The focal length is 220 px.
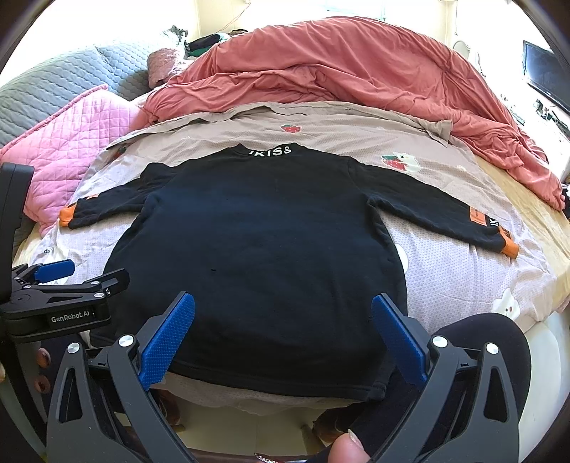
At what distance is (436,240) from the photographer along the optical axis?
27.9 centimetres

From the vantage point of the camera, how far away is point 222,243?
0.285 meters

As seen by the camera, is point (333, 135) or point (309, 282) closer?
point (309, 282)

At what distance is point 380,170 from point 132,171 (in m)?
0.608

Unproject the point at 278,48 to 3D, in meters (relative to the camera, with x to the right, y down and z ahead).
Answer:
(-0.017, -0.639, 0.552)

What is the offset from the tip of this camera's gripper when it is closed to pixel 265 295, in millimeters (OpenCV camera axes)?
(-21, 32, 108)

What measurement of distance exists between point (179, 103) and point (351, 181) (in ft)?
2.225

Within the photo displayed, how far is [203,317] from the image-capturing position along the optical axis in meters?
0.218

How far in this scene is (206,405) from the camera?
21.6 cm

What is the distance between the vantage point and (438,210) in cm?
31.6

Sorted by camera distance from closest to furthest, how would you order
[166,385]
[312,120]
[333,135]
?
[166,385] → [333,135] → [312,120]

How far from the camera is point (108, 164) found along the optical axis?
0.515 m

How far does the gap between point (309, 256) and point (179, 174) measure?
0.328 m

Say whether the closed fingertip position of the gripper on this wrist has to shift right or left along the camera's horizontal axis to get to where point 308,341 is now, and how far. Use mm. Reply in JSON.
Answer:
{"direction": "right", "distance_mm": 25}

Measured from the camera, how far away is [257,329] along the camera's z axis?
0.699 ft

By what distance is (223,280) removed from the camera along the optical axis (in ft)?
0.814

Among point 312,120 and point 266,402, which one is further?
point 312,120

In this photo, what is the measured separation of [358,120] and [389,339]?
64.7cm

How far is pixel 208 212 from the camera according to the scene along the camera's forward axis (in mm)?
329

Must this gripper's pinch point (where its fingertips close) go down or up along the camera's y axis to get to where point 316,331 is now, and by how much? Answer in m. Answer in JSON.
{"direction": "down", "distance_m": 0.065}

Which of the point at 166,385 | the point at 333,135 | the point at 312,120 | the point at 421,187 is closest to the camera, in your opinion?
the point at 166,385

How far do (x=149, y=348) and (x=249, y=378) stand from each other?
171 mm

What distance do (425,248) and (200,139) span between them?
0.572 meters

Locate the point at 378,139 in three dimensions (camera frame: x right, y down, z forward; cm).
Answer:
(25.6, -25.3, 50.6)

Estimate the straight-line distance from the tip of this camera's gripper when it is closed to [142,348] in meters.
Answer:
0.087

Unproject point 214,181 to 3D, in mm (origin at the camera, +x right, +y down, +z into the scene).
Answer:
(-129, -99, 390)

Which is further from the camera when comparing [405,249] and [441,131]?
[441,131]
